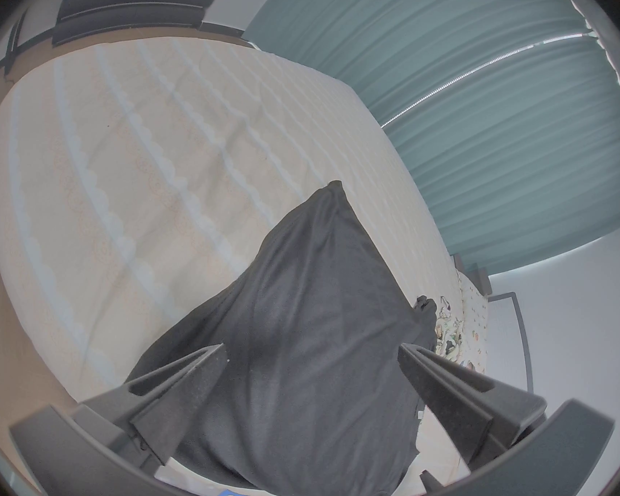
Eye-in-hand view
(1) From the camera, how far is pixel <405, 268>?
Solution: From the lens, pixel <405, 268> is about 48cm away.
(2) Give the depth of pixel <270, 124> relative to the camera.
Solution: The camera is separated from pixel <270, 124> by 30cm.
(3) Need depth of pixel <204, 100> from the camera.
Solution: Judging by eye, pixel <204, 100> is 21cm from the camera.
(4) Which is closer to the camera if you compare pixel <303, 418> and pixel <306, 140>?
Solution: Comparing how far pixel <303, 418> and pixel <306, 140> are from the camera, the nearer is pixel <303, 418>.
(5) Pixel <286, 331> or pixel <304, 154>, which one's closer?
Solution: Of pixel <286, 331> and pixel <304, 154>, the one nearer the lens is pixel <286, 331>.
